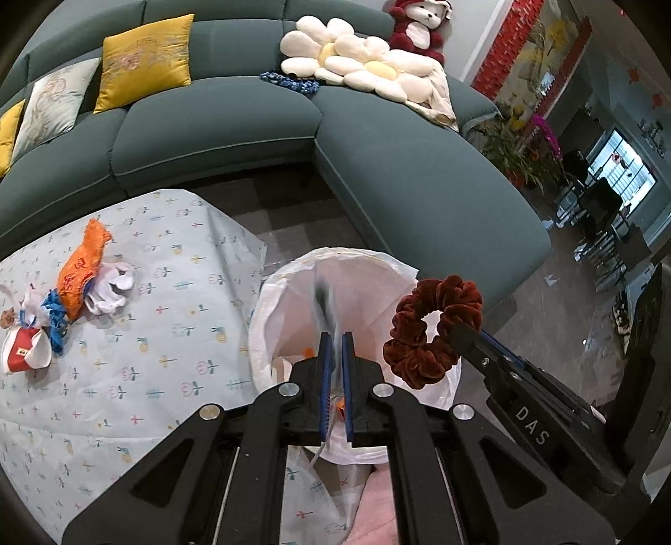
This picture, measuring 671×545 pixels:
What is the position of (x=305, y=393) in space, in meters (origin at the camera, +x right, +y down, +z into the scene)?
(-0.011, 0.042, 0.082)

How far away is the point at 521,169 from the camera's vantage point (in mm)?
1317

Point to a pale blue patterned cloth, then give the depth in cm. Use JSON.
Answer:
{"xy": [159, 335], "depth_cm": 23.6}

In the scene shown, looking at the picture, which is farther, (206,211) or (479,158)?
(479,158)

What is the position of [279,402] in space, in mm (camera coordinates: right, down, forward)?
(-18, 41, 73)

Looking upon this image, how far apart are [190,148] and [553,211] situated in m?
3.604

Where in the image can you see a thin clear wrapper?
[325,308]

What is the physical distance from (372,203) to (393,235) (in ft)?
0.340

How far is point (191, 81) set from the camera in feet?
2.441

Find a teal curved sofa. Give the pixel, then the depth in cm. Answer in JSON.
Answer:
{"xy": [377, 159], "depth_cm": 64.2}

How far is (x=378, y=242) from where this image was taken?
637 millimetres

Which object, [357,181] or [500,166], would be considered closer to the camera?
[357,181]

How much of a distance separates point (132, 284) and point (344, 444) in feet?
0.984

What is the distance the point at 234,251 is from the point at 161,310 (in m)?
0.197

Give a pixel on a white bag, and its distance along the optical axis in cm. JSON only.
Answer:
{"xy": [289, 293], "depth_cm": 29.8}

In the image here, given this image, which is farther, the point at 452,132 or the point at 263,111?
the point at 452,132

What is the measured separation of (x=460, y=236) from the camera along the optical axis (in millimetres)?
565

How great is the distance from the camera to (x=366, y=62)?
3.192 ft

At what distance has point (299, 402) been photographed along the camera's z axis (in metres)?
0.077

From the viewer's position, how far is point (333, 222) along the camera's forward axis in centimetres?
102.7

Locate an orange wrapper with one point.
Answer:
(82, 268)

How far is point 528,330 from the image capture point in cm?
102.6

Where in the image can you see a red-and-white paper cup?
(25, 352)
